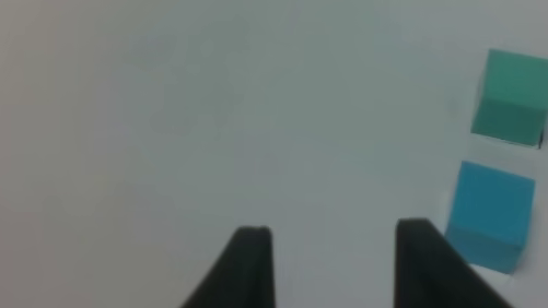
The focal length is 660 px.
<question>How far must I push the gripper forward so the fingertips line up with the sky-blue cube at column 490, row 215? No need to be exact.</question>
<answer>18 cm.</answer>
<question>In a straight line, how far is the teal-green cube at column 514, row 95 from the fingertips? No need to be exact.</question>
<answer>29 cm.</answer>
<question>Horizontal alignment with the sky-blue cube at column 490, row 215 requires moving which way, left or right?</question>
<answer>Right.</answer>
